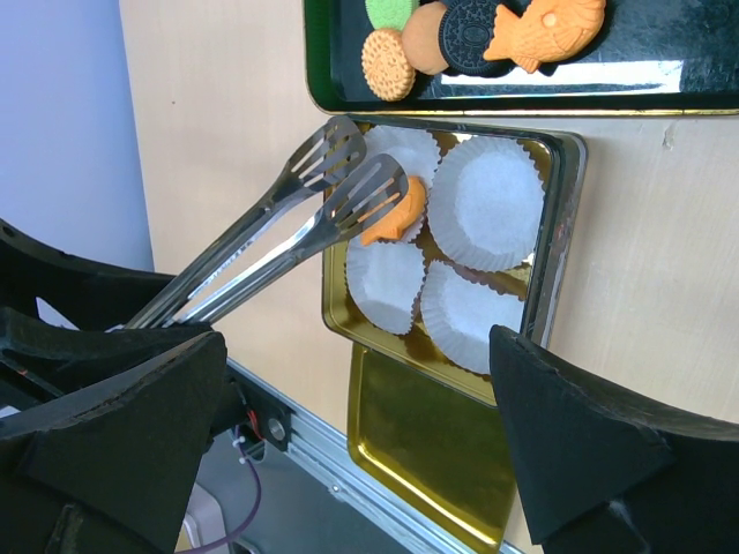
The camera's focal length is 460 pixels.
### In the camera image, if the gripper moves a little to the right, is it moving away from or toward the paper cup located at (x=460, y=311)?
toward

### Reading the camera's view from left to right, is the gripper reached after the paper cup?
no

